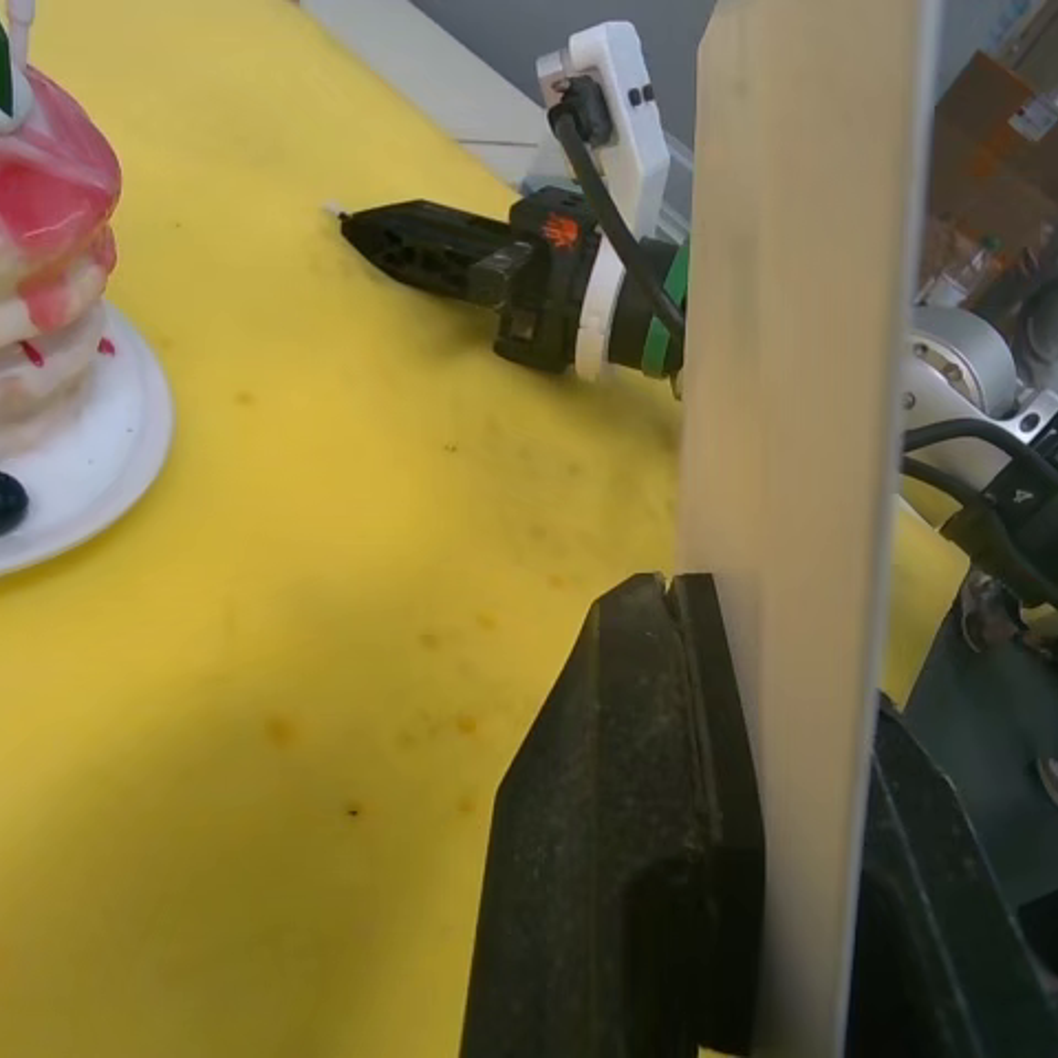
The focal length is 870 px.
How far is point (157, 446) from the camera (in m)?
0.200
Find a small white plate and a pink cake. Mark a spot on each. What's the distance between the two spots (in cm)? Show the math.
Small white plate: pixel (95, 468), depth ≈ 18.5 cm
Pink cake: pixel (12, 208), depth ≈ 14.8 cm
Difference in the image plane ≈ 4.3 cm
Depth difference = 18.5 - 14.8 = 3.7 cm
Straight-line distance = sqrt(difference in the image plane^2 + depth difference^2) = sqrt(4.3^2 + 3.7^2) = 5.7 cm
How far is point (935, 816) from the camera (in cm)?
6.4
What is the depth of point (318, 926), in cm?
15.2
